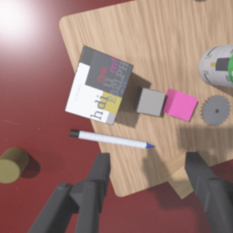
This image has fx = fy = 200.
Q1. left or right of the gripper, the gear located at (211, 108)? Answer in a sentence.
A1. Horizontally, the gear located at (211, 108) is offset from the gripper to the right.

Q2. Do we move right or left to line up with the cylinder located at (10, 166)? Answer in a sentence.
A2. Relative to the end effector, the cylinder located at (10, 166) falls on the left.

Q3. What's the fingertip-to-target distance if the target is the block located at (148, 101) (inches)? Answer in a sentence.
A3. The block located at (148, 101) lies roughly 5.3 inches from the fingertips.

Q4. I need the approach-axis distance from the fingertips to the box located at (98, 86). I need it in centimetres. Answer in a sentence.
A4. To be level with the box located at (98, 86), the gripper must still advance 7.1 centimetres.

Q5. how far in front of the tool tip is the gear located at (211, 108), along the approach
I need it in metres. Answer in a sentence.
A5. Ignoring sideways offset, the gear located at (211, 108) is ahead of the fingertips along the gripper's axis by 0.177 metres.

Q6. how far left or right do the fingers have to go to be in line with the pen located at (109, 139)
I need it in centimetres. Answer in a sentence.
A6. The lateral move that lines the hand up with the pen located at (109, 139) is 4.5 centimetres left.

